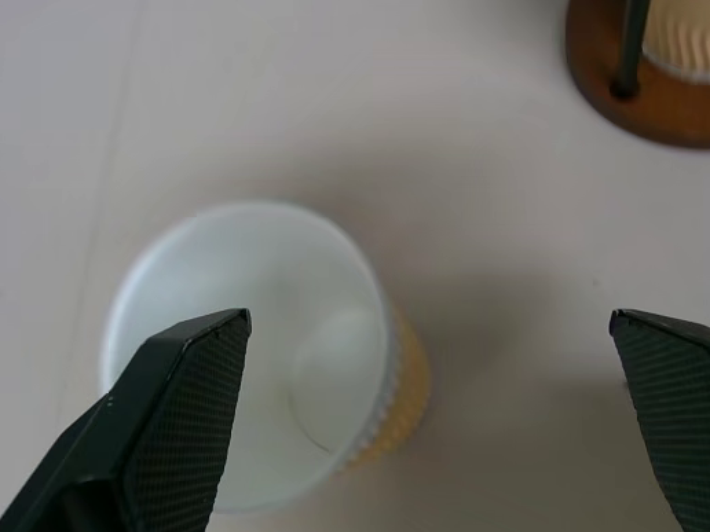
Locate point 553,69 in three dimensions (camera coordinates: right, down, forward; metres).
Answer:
(0.077, -0.077, 0.210)

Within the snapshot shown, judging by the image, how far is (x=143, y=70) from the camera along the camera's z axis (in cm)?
29.2

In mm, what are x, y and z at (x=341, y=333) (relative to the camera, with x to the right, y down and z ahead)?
(-5, 25, 196)

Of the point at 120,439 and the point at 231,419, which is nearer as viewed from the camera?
the point at 120,439

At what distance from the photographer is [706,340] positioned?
0.245 feet

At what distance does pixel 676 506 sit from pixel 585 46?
17.2 cm

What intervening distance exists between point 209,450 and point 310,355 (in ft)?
0.383

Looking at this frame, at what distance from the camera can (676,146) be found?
7.33 inches

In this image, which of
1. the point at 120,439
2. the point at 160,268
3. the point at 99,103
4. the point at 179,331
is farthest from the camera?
the point at 99,103

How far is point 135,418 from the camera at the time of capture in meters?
0.063

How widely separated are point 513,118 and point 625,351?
5.26 inches

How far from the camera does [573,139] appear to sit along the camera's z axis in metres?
0.200

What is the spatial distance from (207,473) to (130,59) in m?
0.279

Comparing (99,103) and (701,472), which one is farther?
(99,103)

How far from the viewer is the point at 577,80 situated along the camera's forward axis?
199 millimetres

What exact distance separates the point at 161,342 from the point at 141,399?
0.042 ft

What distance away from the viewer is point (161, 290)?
14.7 centimetres

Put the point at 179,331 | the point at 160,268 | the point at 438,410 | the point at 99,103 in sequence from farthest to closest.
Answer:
the point at 99,103 > the point at 438,410 > the point at 160,268 > the point at 179,331

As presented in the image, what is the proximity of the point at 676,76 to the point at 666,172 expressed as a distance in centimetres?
3.3

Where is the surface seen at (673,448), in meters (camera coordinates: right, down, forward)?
(0.049, 0.028, 0.080)

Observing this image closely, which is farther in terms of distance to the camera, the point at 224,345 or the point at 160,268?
the point at 160,268

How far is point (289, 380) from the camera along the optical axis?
19.4 cm

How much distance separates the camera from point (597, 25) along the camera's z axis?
19.9 centimetres
